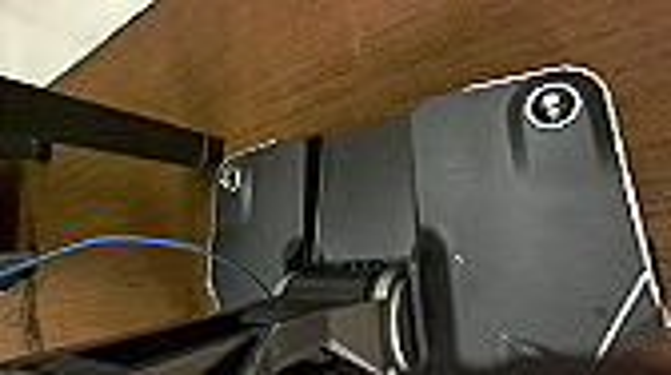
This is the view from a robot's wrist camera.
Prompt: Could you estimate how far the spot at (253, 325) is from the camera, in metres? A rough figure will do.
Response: ~0.34 m

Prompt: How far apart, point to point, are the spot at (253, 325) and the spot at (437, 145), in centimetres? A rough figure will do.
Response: ~33 cm

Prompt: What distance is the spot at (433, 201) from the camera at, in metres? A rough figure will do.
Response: ~0.48 m

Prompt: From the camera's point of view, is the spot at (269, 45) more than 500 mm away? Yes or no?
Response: yes

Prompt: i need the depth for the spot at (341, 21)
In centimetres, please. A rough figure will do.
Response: ~81 cm

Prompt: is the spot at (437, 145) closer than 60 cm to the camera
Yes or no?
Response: yes

